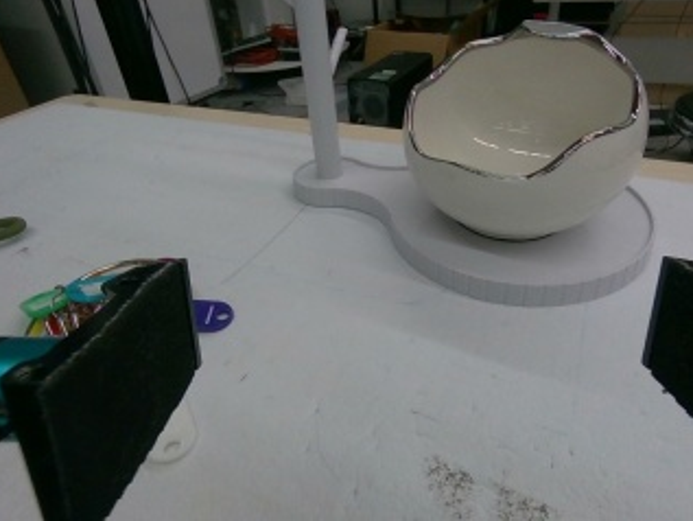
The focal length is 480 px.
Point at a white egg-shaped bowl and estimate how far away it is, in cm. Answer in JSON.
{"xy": [523, 132], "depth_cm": 31.6}
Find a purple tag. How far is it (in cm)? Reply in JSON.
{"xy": [213, 316], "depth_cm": 26.3}
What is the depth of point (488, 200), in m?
0.245
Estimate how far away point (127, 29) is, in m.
1.241
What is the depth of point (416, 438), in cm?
20.0
